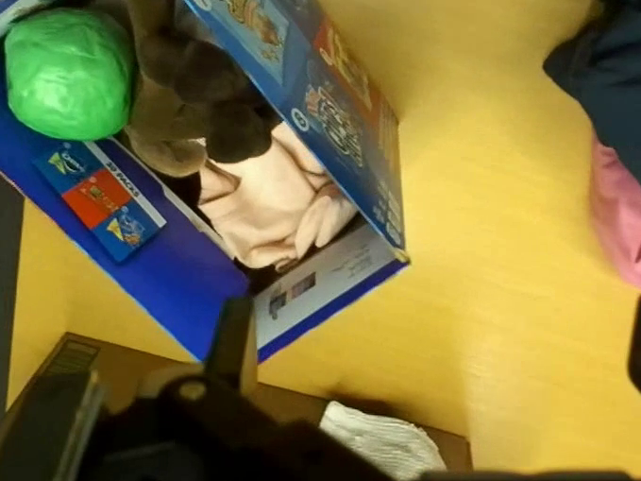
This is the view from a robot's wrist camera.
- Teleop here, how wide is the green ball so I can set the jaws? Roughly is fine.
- 7cm
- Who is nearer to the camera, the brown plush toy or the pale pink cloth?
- the brown plush toy
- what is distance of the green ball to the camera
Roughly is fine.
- 38cm
